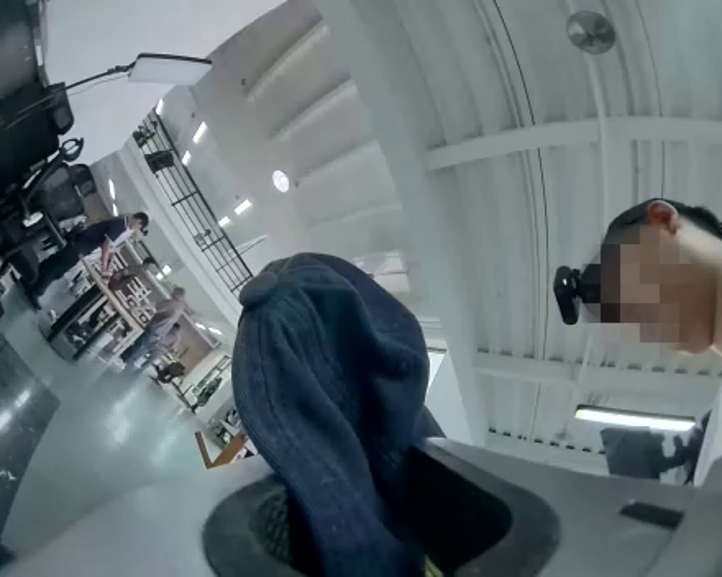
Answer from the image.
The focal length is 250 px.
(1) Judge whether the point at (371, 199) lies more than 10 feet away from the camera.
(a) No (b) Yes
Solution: b
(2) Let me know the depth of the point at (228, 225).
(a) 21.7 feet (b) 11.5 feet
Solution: a
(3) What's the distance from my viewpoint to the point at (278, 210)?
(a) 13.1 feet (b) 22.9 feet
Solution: b
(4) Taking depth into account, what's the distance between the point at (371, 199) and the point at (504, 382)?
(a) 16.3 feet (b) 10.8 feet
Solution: a
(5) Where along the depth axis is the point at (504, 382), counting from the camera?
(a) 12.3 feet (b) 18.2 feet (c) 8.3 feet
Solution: c
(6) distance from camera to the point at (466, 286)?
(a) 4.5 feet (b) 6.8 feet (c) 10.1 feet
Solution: b
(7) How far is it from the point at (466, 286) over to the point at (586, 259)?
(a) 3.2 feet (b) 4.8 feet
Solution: a
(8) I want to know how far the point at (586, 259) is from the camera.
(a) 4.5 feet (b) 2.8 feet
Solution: a
